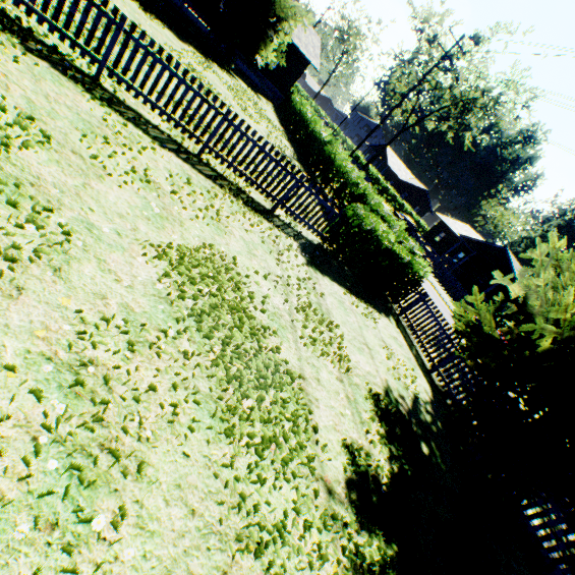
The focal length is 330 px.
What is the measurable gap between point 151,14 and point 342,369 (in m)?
19.6

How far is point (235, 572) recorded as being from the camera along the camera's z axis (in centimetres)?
265

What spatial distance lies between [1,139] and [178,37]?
60.1 feet

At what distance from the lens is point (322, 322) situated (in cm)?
702

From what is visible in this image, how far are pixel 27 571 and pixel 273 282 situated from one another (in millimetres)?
5267

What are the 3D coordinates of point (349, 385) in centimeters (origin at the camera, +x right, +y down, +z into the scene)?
(116, 185, 612)

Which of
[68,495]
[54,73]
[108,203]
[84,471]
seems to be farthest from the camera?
[54,73]

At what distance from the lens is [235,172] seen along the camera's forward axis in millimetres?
8821

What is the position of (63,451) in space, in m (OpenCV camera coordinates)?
(-1.67, 1.23, 2.37)

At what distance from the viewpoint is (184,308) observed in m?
4.30

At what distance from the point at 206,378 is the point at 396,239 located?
9.39m

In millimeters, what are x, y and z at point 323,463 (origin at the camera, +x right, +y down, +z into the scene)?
(464, 2323, 4238)

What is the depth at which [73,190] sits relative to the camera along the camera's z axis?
4.27m

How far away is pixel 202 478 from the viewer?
2970 mm

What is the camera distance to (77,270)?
11.5 feet

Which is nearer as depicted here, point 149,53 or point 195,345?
point 195,345

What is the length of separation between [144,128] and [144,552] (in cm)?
747

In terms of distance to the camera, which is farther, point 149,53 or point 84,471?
point 149,53

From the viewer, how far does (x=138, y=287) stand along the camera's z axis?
3972mm

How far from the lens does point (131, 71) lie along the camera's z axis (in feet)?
28.9

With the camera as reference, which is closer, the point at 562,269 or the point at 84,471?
the point at 84,471

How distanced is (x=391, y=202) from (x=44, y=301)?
199 feet

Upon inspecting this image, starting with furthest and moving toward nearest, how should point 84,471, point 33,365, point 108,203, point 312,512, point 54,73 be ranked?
point 54,73 → point 108,203 → point 312,512 → point 33,365 → point 84,471
